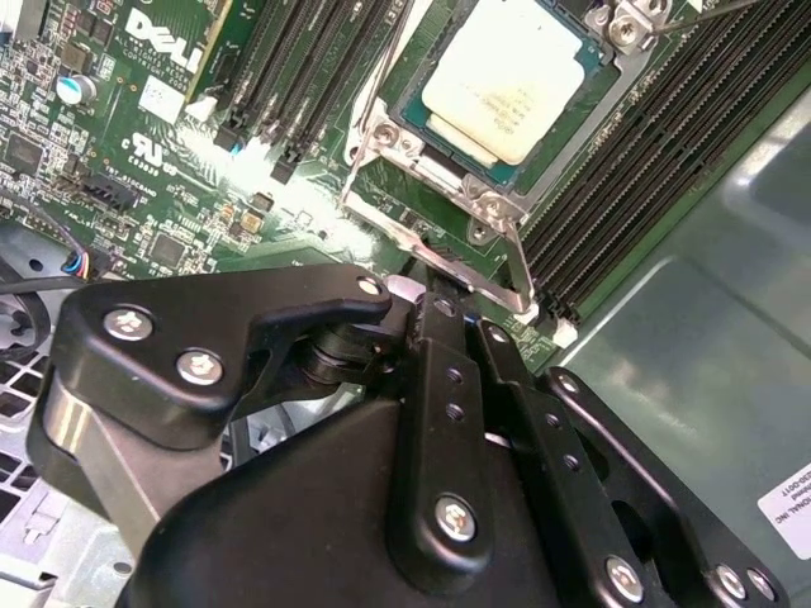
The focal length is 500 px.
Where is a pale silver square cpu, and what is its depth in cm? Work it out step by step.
Position in the image: (507, 82)
Endpoints: (451, 43), (557, 117)
Size in pixels = sqrt((557 - 451)**2 + (117 - 43)**2) = 129 px
True size ~ 4.3 cm
Distance = focal length * true size / size in pixels = 500 * 4.3 / 129 = 16.7 cm
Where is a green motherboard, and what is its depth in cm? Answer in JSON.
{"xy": [166, 166], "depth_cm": 18.7}
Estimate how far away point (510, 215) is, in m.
0.19
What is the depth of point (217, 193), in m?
0.19
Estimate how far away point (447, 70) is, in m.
0.16
